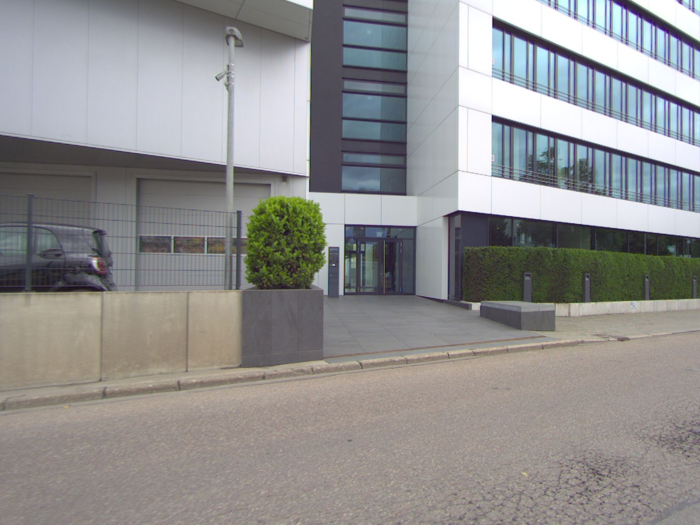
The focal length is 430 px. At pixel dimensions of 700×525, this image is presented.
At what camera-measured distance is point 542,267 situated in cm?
1454

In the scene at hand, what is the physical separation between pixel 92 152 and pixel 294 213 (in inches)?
381

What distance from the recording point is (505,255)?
1444 centimetres

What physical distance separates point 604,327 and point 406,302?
20.3ft

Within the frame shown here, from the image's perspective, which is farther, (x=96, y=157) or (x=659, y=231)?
(x=659, y=231)

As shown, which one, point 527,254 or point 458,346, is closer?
point 458,346

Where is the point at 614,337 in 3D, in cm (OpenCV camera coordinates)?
(619, 169, 984)

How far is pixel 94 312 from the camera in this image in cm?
548

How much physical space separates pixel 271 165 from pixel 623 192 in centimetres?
1715

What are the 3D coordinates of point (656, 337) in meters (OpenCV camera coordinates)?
(7.27, 1.71, 9.92)

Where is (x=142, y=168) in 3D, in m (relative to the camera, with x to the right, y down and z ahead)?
(-6.29, -2.77, 13.58)

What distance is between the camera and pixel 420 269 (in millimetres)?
20066

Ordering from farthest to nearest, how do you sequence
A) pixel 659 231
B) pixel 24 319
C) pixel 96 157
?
pixel 659 231
pixel 96 157
pixel 24 319

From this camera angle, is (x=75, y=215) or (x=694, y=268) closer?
(x=75, y=215)

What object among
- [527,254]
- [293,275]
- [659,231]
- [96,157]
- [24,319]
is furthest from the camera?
[659,231]

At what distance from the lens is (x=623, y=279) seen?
1642 centimetres

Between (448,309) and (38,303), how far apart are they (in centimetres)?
1053

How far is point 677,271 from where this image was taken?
18.3 m

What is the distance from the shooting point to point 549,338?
885 centimetres

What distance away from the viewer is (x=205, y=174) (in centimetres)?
1379

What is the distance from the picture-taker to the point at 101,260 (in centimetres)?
668

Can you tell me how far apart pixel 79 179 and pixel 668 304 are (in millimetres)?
22594

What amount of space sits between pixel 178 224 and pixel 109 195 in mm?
2068
